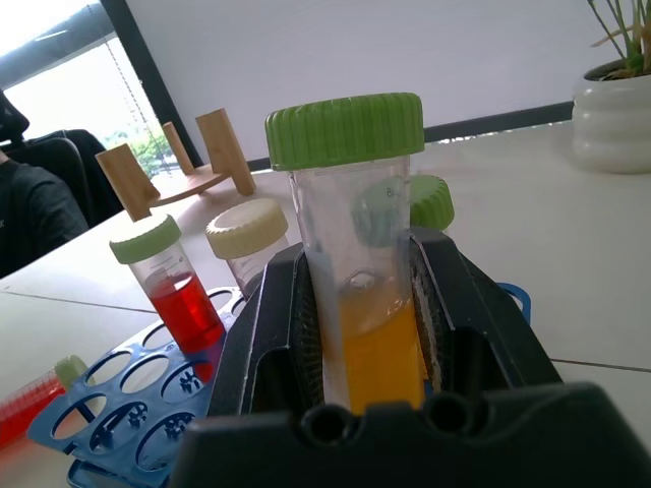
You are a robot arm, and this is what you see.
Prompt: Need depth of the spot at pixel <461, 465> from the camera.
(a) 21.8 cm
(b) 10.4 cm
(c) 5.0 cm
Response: (c)

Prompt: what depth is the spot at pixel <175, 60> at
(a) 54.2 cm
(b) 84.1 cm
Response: (b)

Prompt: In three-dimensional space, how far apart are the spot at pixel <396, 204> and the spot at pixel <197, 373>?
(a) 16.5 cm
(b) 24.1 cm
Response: (a)

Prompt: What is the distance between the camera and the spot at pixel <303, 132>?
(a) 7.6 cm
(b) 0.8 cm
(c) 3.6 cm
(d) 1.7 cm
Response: (a)

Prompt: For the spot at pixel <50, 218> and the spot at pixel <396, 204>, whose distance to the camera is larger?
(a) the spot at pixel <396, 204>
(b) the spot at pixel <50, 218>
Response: (b)

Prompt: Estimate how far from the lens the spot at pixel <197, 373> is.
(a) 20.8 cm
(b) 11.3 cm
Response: (a)

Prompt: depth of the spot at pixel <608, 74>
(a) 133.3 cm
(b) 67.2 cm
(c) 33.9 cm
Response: (c)

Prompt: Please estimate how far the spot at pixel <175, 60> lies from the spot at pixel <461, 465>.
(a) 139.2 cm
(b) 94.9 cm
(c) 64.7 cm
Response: (b)

